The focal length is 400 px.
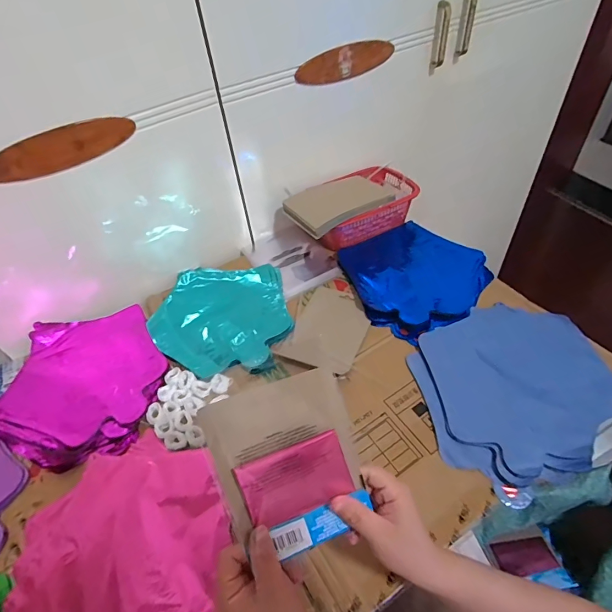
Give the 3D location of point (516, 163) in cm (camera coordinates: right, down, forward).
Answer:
(65.4, -44.4, 123.7)

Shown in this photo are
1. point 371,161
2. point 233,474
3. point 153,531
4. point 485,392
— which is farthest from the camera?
point 371,161

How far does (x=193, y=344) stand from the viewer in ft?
2.07

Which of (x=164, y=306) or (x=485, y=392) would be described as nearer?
(x=485, y=392)

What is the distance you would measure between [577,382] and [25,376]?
0.82 meters

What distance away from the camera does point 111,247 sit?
66.1 cm

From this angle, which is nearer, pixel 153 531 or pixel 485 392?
pixel 153 531

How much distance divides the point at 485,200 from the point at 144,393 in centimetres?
121.8

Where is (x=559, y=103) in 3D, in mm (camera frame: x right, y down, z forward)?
(701, -562, 1102)

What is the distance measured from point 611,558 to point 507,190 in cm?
102.8

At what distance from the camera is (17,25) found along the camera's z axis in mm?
569

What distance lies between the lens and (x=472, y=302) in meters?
0.67

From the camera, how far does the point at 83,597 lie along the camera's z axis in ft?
1.37

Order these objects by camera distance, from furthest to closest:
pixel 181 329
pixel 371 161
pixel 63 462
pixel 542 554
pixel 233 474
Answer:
1. pixel 371 161
2. pixel 542 554
3. pixel 181 329
4. pixel 63 462
5. pixel 233 474

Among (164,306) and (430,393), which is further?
(164,306)

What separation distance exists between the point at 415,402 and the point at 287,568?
276 millimetres

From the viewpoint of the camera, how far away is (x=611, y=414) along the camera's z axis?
1.730 ft

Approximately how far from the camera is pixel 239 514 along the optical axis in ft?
1.09

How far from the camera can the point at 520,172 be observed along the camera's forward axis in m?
1.25

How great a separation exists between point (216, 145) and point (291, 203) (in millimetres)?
162

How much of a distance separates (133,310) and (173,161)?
0.838ft

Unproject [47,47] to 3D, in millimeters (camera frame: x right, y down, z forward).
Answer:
(-375, -376, 588)

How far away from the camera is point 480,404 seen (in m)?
0.59
